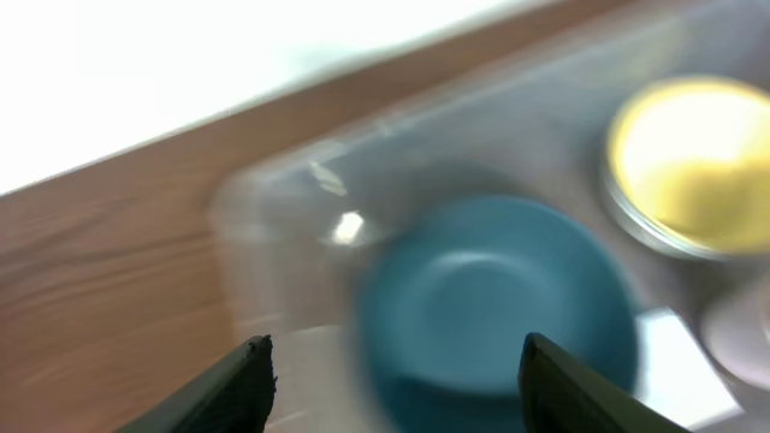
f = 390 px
Suppose you drive the end effector forward by 340mm. Would you still come up short of the yellow bowl located at (x=688, y=150)? Answer: no
how far forward must the claw go to be level with the blue bowl located at (x=498, y=272) Answer: 212mm in the pointing direction.
is the blue bowl located at (x=498, y=272) on the gripper's right side Answer: yes
Sideways move to line up with the yellow bowl located at (x=688, y=150), please. Answer: 239mm to the right, approximately.
